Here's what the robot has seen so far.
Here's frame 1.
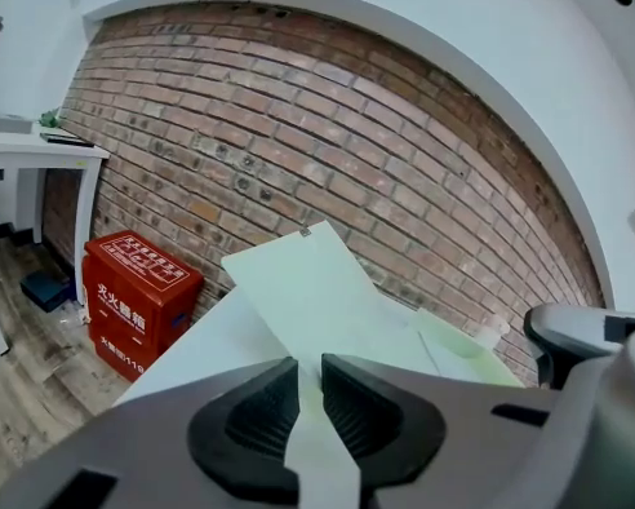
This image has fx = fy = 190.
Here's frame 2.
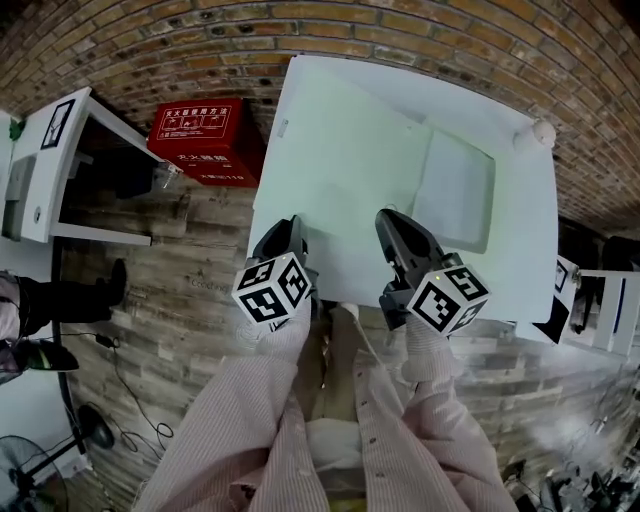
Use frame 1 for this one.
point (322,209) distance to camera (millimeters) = 518
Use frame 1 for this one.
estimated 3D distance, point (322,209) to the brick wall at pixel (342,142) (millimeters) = 191
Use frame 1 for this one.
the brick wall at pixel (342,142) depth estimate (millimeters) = 478
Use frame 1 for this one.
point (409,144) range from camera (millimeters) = 473
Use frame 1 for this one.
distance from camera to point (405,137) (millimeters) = 470
